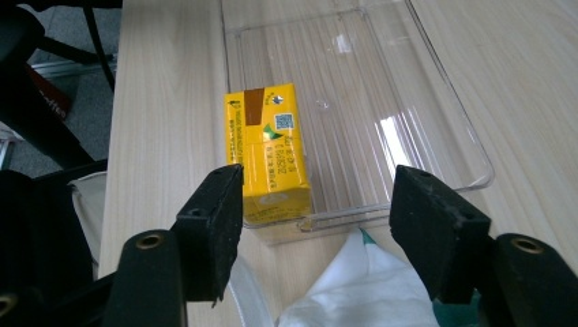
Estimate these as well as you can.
Prompt: Which one is deeper in the image, the carton at (x=269, y=153) or the tray at (x=442, y=111)?
Response: The tray.

Prompt: What's the range from the camera to the spot at pixel (x=33, y=166)? Answer in millimeters.
Response: 1056 mm.

Prompt: Tell me which of the spot at pixel (x=524, y=185) and the bag at (x=355, y=292) is more distant from the lens.
Response: The spot at pixel (x=524, y=185).

Prompt: What's the depth of the spot at pixel (x=63, y=206) in this frame? Answer in millimeters.
Response: 361 mm.

Prompt: What's the depth of the spot at pixel (x=104, y=40) in this frame? Answer in millimeters.
Response: 1253 mm.

Prompt: Any idea how far the carton at (x=269, y=153) is from the bag at (x=355, y=292)? Answer in millimeters.
Response: 105 mm.

Prompt: For this image, is the spot at pixel (x=536, y=236) less than 150 mm away from the camera? Write 1 for yes and 0 for no.
Response: 0

